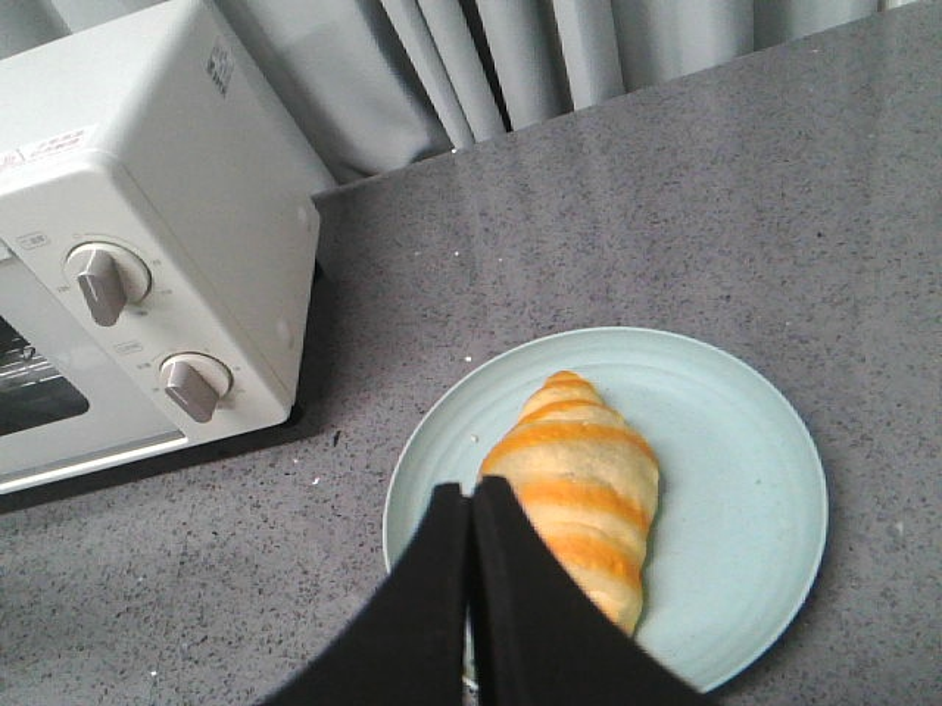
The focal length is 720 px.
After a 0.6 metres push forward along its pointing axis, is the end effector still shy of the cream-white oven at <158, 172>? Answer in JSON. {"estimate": false}
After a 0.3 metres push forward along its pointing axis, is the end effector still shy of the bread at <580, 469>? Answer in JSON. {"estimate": false}
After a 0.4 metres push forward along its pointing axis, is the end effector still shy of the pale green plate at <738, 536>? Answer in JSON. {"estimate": false}
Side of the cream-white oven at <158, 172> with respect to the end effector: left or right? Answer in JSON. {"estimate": "left"}
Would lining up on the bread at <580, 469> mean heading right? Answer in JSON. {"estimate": true}
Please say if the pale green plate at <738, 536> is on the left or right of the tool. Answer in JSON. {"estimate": "right"}
